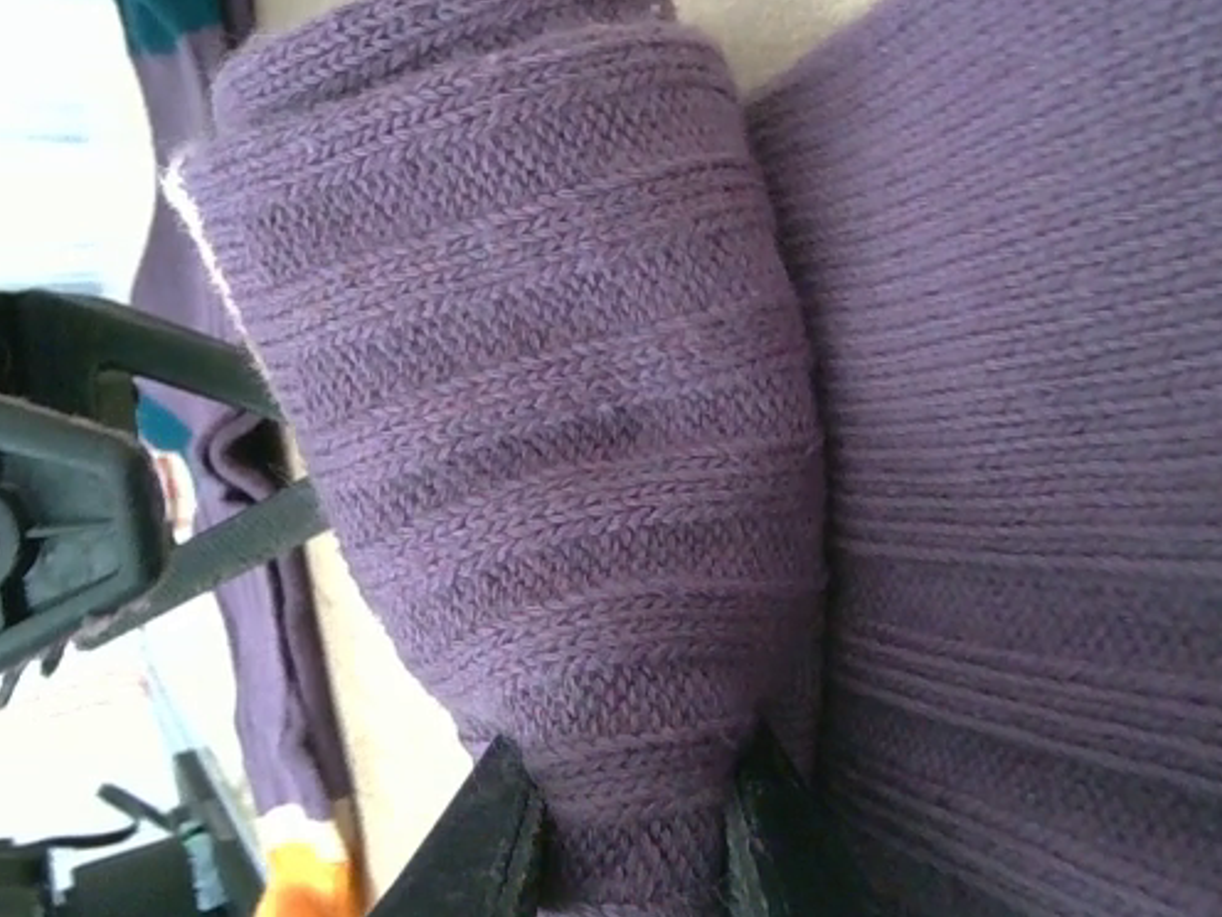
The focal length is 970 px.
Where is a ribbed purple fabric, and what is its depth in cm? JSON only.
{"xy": [479, 193], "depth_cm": 8.1}
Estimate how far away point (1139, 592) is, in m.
0.073
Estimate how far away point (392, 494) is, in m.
0.085
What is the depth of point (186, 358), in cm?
16.3
